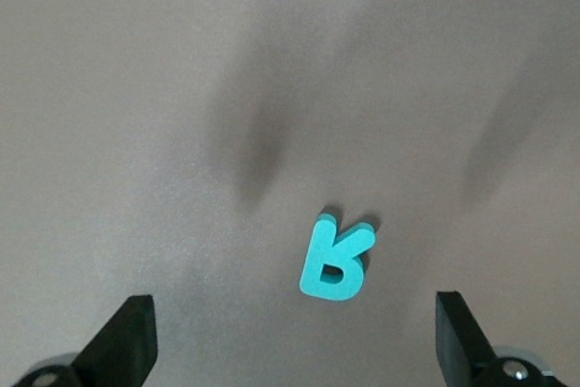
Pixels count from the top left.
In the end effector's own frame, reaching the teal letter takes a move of 0.012 m to the right, 0.005 m up and 0.033 m forward.
